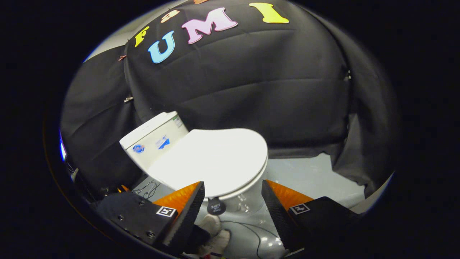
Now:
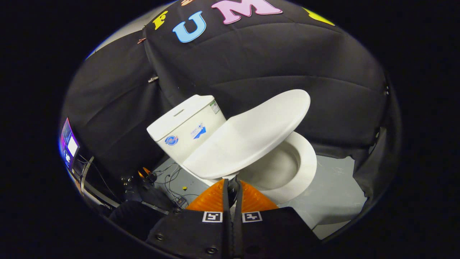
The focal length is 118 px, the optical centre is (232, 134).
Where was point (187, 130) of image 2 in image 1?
[152, 140]
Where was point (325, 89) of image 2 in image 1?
[277, 92]
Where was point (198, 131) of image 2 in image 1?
[163, 142]
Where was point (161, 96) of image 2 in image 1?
[135, 116]
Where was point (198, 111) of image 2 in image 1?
[162, 124]
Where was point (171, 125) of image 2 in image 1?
[139, 135]
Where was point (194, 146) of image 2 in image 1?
[159, 155]
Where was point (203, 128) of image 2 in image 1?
[167, 139]
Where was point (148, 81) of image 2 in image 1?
[124, 101]
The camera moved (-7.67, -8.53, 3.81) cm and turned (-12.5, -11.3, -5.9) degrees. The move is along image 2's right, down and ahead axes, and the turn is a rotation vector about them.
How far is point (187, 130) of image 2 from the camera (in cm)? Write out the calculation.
Same point in image 1: (152, 140)
Lens distortion: too large to triangulate
Depth ~ 45.6 cm
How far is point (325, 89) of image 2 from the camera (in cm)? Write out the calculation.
Same point in image 1: (277, 92)
Lens distortion: too large to triangulate
Depth ~ 39.5 cm
